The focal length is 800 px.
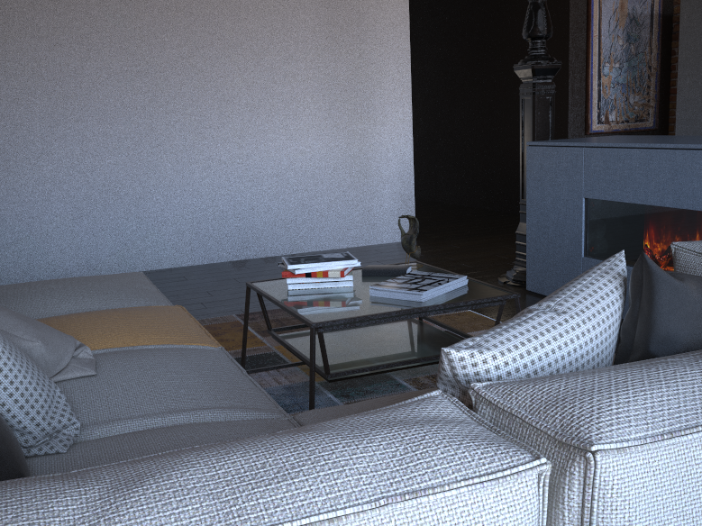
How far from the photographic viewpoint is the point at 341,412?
180 cm

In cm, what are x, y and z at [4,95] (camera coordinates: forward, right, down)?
(530, -230, -111)

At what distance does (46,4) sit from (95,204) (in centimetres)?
135

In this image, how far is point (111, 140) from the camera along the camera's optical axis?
560cm

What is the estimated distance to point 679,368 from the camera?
1.11m

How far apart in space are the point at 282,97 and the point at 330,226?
3.47 feet

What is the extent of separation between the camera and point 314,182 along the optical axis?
6228 millimetres

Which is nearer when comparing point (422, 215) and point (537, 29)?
point (537, 29)

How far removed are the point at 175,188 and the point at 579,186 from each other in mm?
3014

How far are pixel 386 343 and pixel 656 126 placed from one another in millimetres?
5341

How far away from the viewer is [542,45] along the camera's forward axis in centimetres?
460

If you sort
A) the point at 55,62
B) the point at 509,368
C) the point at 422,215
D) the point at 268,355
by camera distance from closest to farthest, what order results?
the point at 509,368 < the point at 268,355 < the point at 55,62 < the point at 422,215

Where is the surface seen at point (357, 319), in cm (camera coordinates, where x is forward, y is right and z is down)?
(251, 2, 18)

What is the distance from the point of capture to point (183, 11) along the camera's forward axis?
566 centimetres

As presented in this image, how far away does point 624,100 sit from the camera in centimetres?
717

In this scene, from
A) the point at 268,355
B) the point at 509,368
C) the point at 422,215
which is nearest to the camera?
the point at 509,368

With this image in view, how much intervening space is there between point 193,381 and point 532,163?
114 inches

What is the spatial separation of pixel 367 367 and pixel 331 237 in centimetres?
379

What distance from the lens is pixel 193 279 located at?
5.41 m

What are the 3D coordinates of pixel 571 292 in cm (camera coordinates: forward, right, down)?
(136, 37, 5)

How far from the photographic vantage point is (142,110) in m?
5.65

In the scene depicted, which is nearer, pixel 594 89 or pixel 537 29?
pixel 537 29

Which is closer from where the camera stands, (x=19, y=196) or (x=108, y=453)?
(x=108, y=453)
